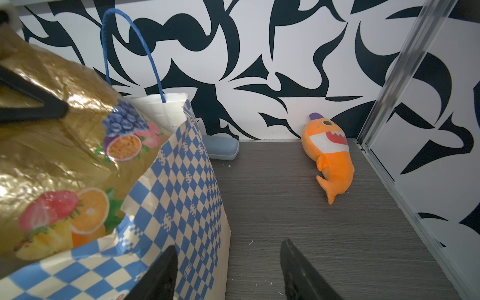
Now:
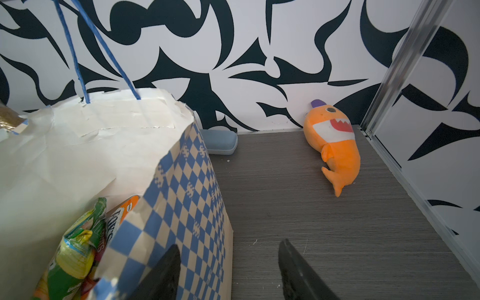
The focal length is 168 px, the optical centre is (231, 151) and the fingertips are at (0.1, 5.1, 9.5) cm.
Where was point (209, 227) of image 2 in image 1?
[205, 212]
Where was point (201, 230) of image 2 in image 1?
[197, 212]
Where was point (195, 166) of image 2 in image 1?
[193, 160]
